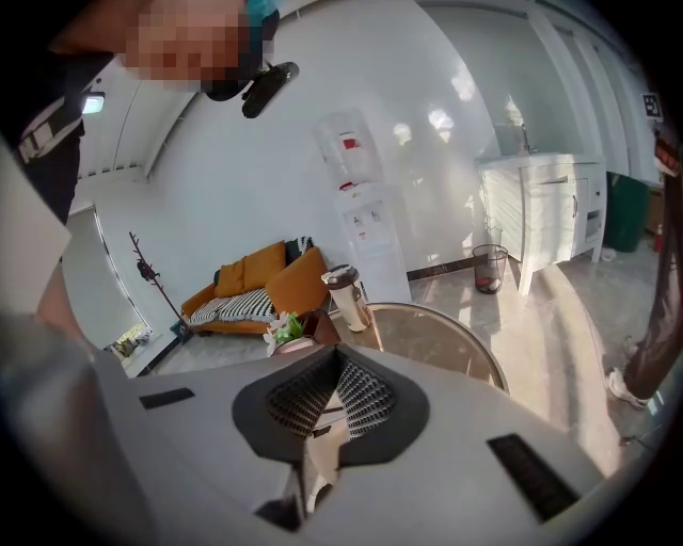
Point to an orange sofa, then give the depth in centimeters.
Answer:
(256, 279), 135.3 centimeters

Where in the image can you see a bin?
(489, 267)

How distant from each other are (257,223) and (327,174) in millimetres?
812

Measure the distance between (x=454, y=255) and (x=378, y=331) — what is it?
1.137 meters

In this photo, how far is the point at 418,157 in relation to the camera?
36.19 inches

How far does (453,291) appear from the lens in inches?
40.10

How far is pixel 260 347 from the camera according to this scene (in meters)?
1.228

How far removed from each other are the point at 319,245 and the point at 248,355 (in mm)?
1152

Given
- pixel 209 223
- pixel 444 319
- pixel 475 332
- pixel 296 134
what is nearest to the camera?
pixel 444 319

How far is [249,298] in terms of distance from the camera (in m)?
1.242

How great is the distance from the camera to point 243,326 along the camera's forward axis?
1.098 m

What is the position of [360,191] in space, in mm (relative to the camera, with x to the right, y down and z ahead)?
(120, -424, 844)

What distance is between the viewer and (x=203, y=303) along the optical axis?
161.8 cm

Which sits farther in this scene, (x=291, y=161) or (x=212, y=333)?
(x=212, y=333)

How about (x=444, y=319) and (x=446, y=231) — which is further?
(x=446, y=231)

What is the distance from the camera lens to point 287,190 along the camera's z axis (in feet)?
4.041

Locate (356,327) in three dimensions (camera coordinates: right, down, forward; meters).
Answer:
(0.051, 0.168, 0.426)

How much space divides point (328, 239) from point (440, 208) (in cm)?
91.8

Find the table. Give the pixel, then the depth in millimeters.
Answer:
(454, 341), 306 millimeters

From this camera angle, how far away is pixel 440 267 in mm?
1219
